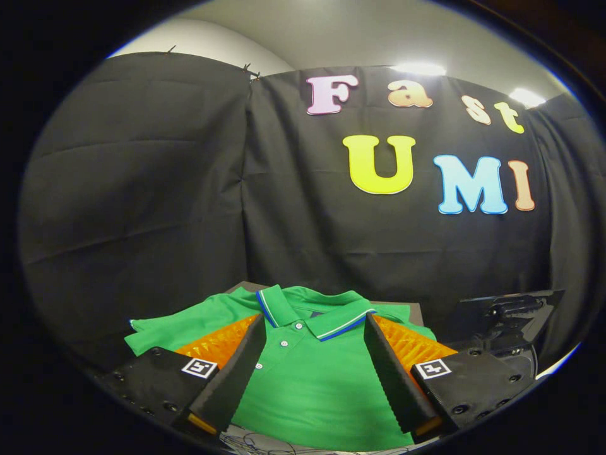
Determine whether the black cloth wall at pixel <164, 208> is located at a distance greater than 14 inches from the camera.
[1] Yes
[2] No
1
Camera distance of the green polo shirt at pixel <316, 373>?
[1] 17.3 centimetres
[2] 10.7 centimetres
1
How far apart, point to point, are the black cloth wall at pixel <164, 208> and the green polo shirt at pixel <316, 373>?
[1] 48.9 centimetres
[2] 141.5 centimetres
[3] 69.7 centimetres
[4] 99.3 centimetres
3
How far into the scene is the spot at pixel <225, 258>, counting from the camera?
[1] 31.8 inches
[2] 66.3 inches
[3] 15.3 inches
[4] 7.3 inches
1
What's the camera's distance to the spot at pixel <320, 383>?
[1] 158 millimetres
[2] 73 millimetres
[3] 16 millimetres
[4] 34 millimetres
1
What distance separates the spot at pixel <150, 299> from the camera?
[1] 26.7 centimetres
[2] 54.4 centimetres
2
